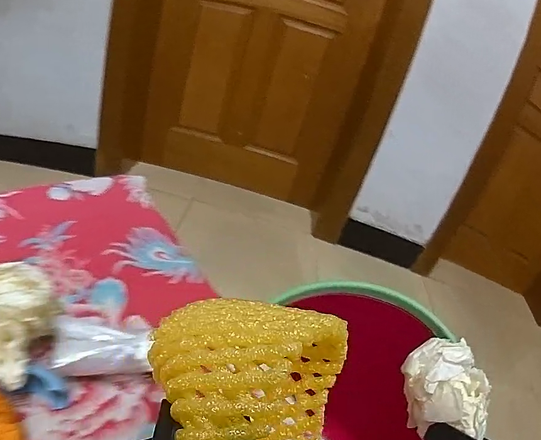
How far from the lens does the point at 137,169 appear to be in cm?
155.9

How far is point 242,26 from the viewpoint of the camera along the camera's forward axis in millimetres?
1335

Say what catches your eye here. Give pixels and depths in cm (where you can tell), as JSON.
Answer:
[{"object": "tabletop", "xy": [103, 403], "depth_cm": 19.0}, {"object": "panelled wooden door", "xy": [266, 26], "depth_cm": 133.0}, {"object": "yellow foam net", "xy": [247, 378]}, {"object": "dark baseboard", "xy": [9, 140], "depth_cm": 134.8}]

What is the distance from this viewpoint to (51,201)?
342mm

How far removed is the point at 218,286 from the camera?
112.3cm

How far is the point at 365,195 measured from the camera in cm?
142.0

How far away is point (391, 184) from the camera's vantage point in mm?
1389

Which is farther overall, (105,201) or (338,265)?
(338,265)

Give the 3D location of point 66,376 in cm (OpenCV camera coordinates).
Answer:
(-12.1, 9.0, 19.4)

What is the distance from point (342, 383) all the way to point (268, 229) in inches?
40.21

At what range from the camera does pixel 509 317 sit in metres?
1.571

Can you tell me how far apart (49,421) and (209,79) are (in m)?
1.440

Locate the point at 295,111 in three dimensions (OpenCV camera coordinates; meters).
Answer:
(0.104, -0.427, 1.491)

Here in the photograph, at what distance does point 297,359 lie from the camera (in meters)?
0.105

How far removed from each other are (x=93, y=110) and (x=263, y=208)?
76.8cm

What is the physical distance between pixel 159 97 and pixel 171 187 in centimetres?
37.8

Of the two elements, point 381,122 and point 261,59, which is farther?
point 261,59

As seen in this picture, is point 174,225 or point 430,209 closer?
point 174,225
